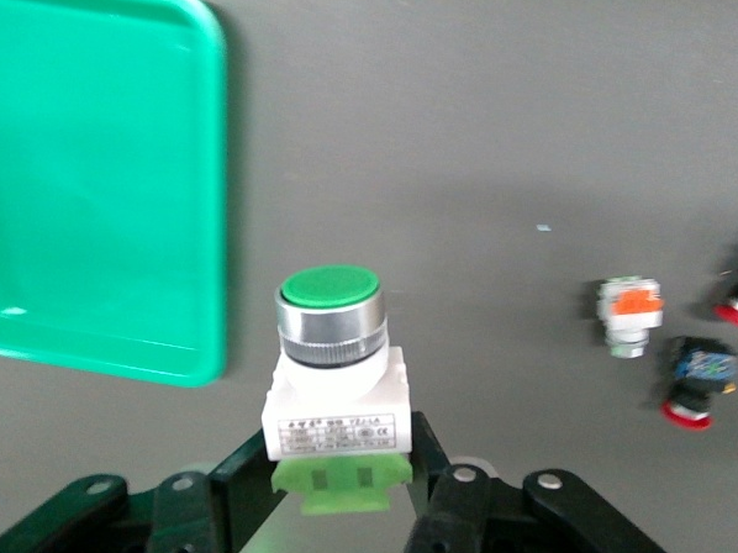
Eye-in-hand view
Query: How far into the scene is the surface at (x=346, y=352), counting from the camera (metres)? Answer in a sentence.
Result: The distance from the camera to the surface at (x=346, y=352) is 0.11 m.
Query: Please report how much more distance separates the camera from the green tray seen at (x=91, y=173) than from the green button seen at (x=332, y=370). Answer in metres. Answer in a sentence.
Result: The offset in depth of the green tray seen at (x=91, y=173) relative to the green button seen at (x=332, y=370) is 0.29 m.
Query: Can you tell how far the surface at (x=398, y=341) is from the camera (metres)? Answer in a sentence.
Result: In this image, the depth of the surface at (x=398, y=341) is roughly 0.44 m.
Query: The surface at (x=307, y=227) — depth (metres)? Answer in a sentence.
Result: The camera depth at the surface at (x=307, y=227) is 0.40 m.
